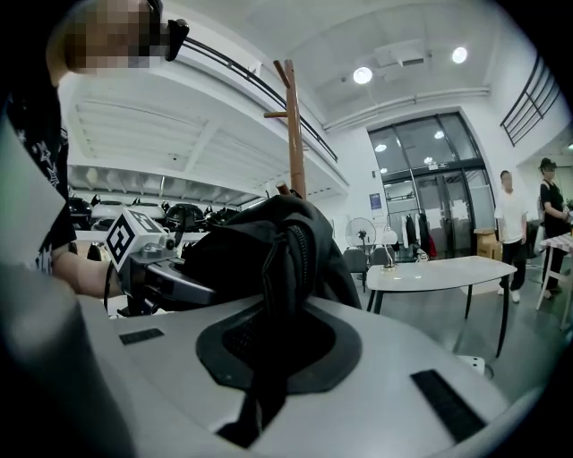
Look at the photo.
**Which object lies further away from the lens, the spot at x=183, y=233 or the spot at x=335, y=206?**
the spot at x=335, y=206

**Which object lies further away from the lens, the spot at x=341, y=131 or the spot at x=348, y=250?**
the spot at x=341, y=131

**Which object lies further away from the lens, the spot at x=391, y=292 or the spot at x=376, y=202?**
the spot at x=376, y=202

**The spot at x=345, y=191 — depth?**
4.04 metres

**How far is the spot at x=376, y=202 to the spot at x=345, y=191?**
1.02 metres

